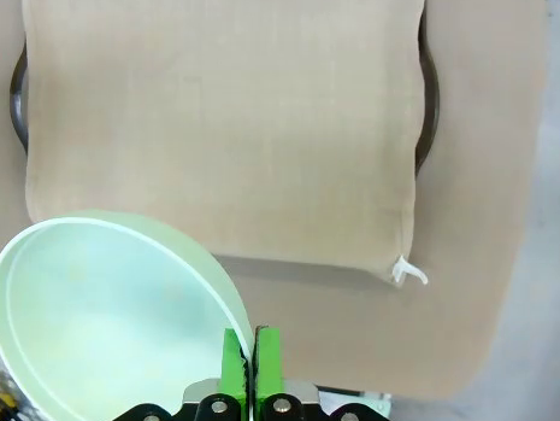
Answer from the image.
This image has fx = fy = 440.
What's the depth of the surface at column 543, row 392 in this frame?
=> Measured from the camera, the surface at column 543, row 392 is 137.5 centimeters away.
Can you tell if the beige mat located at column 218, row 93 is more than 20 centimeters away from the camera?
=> Yes
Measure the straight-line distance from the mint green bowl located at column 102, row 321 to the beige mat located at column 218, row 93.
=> The 3D distance between the mint green bowl located at column 102, row 321 and the beige mat located at column 218, row 93 comes to 27.1 centimeters.
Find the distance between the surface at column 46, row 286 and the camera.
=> From where the picture was taken, the surface at column 46, row 286 is about 16.0 centimeters away.
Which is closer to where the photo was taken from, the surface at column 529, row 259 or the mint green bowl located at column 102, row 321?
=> Of the mint green bowl located at column 102, row 321 and the surface at column 529, row 259, the one nearer the lens is the mint green bowl located at column 102, row 321.
